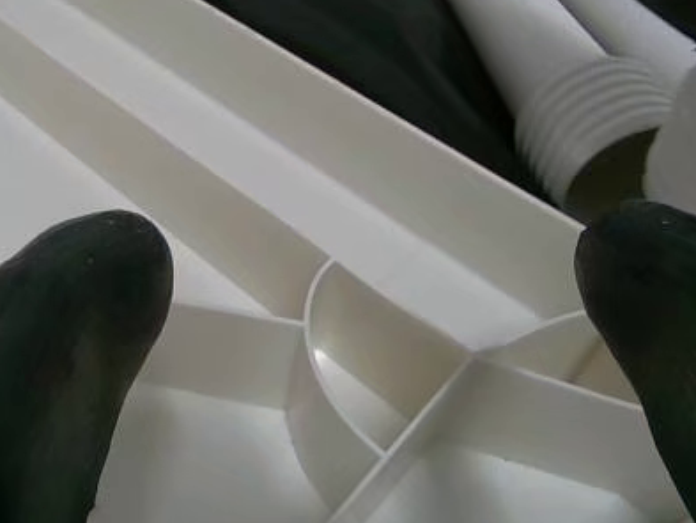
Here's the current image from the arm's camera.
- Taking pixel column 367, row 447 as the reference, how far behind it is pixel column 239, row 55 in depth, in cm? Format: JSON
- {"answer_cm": 7.8}
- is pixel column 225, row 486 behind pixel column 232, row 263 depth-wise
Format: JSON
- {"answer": false}
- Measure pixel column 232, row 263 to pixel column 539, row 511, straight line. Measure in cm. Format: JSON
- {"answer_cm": 9.6}
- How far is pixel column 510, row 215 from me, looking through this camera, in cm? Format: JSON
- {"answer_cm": 20.0}
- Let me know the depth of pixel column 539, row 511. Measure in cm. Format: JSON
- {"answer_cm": 16.3}
